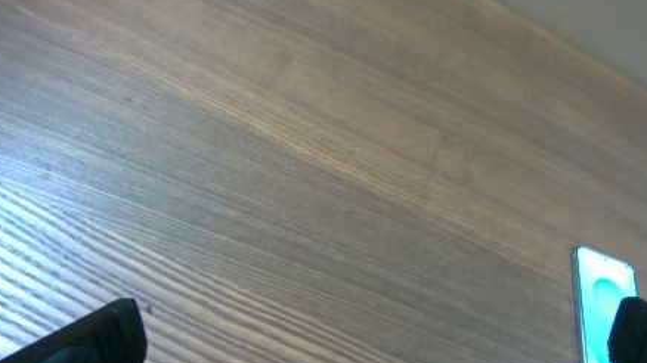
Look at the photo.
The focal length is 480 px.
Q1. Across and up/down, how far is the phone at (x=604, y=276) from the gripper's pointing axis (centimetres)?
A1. To line the gripper up with the phone at (x=604, y=276) in its own frame, it should move 21.2 cm to the right and 23.0 cm down.

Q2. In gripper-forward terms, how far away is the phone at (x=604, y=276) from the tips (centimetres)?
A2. Along where the gripper points, the separation between its tips and the phone at (x=604, y=276) is 28.4 cm.

